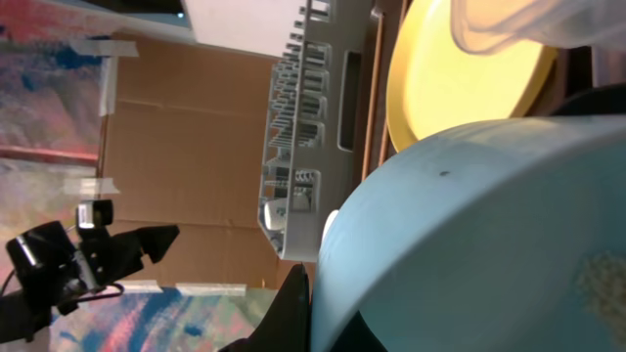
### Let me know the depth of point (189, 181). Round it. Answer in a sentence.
In camera coordinates, point (189, 181) has a depth of 42 inches.

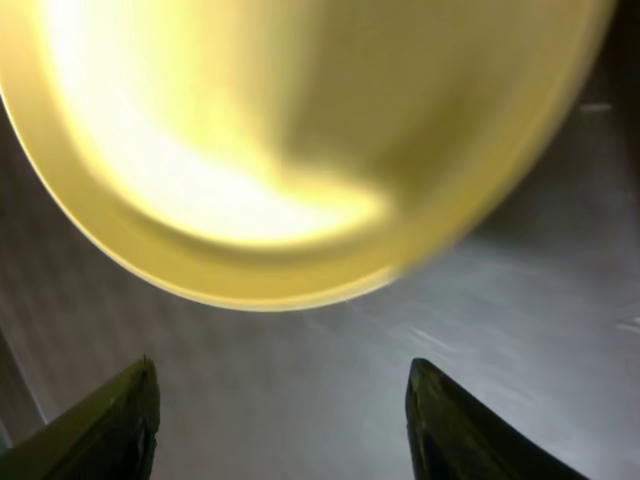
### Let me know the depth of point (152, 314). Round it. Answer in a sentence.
In camera coordinates, point (152, 314) has a depth of 7 inches.

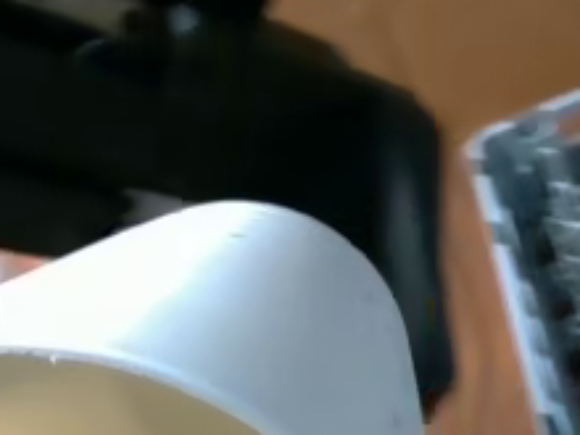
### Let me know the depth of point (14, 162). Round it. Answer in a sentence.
In camera coordinates, point (14, 162) has a depth of 8 inches.

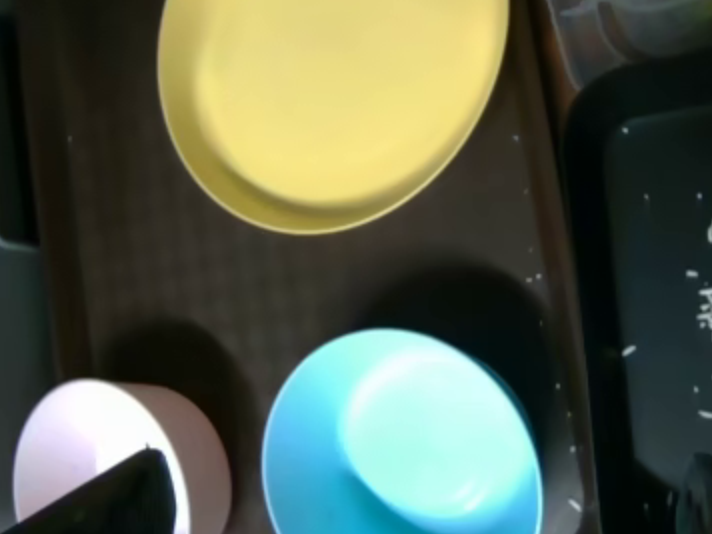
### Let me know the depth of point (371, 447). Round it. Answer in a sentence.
In camera coordinates, point (371, 447) has a depth of 12 inches.

